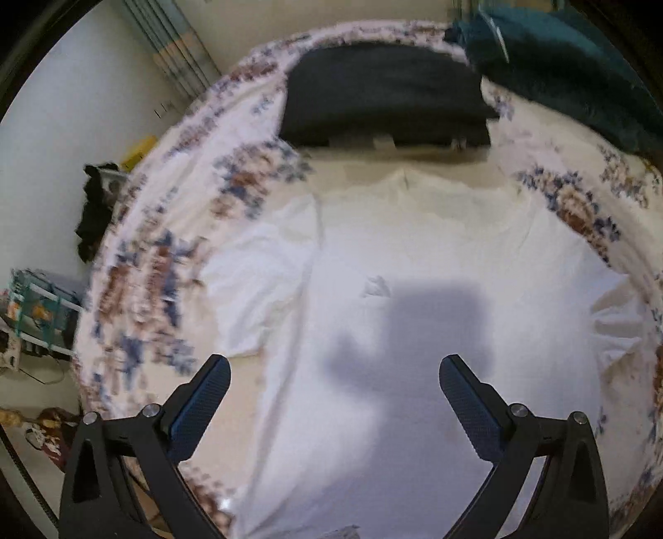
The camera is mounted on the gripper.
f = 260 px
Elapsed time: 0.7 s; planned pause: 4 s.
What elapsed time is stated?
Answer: 0.7 s
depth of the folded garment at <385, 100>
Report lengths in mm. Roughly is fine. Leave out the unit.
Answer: 258
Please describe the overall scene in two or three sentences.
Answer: A white short-sleeved shirt is spread out on a bed covered with a floral-patterned sheet, and a shadow falls across it. A folded black garment lies beyond the shirt, with a dark teal fabric item to its right. Two dark gripper fingers extend into the view from the bottom, and a pale wall and part of a curtain are visible at the upper left.
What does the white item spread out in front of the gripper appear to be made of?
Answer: It appears to be made of soft woven or knitted fabric.
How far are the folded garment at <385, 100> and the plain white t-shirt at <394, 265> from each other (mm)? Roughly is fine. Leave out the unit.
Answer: 212
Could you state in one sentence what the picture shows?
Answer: The picture shows a two-fingered gripper above a white shirt laid out on a bed with floral bedding, with folded dark clothing nearby.
